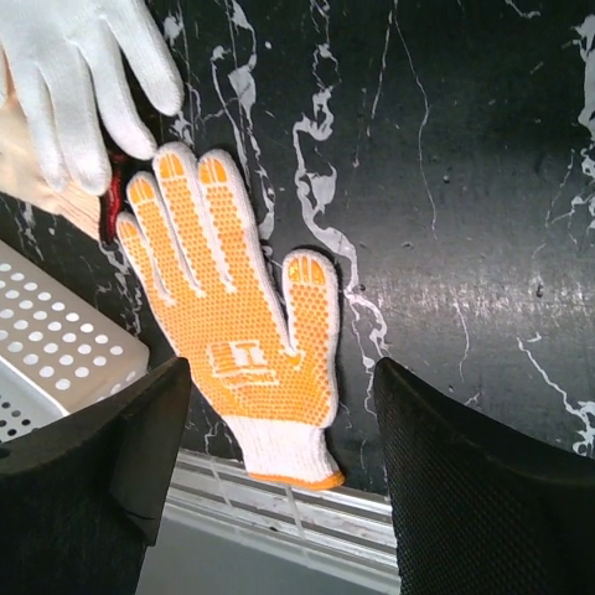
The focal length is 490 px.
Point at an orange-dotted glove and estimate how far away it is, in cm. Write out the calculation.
Location: (262, 368)
Edges: (158, 150), (325, 426)
Size in pixels = √((325 − 158)² + (426 − 150)²) = 323 px
Actual size ≈ 18.6 cm
Distance from the camera = focal length × actual size / size in pixels = 490 × 18.6 / 323 = 28.2 cm
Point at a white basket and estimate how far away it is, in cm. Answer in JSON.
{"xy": [0, 352], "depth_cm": 31.3}
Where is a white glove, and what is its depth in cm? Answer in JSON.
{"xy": [58, 44], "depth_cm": 26.5}
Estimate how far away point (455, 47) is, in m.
0.182
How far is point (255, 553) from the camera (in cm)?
41.9
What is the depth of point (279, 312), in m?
0.280
